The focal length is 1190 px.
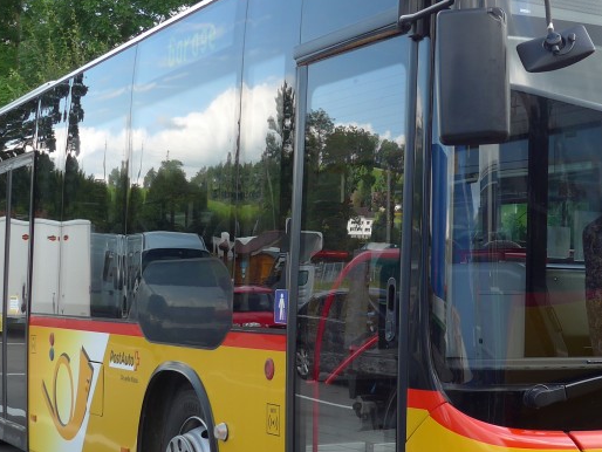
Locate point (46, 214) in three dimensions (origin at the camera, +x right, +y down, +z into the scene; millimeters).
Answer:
(-1967, -81, 9604)

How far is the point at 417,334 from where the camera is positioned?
4.39m

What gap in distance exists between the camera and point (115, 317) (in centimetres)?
782

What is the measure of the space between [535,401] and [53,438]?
5728 millimetres

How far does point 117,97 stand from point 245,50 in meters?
2.18

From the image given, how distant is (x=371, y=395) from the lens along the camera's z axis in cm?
479

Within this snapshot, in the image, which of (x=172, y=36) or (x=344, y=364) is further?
(x=172, y=36)

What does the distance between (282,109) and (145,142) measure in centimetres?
207

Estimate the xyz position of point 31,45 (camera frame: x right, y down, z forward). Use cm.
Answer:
(-586, -395, 2720)

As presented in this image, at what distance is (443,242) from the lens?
4.34 meters

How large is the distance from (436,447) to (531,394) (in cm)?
40

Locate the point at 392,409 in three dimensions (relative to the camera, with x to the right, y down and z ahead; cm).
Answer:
(36, 71, 461)

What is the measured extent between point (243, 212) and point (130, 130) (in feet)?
6.92

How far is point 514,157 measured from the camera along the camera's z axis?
4.34m

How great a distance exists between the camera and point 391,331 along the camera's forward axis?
464 cm

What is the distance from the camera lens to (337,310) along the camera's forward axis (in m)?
5.11

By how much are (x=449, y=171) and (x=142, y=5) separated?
2419 cm

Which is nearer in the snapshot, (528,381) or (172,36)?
(528,381)

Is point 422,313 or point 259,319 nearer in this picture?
point 422,313

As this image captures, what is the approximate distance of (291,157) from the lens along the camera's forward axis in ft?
18.8

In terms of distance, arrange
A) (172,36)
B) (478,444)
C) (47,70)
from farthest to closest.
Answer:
1. (47,70)
2. (172,36)
3. (478,444)

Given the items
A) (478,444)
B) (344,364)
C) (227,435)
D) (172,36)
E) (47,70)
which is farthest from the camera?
(47,70)

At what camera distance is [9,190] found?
10.7 meters
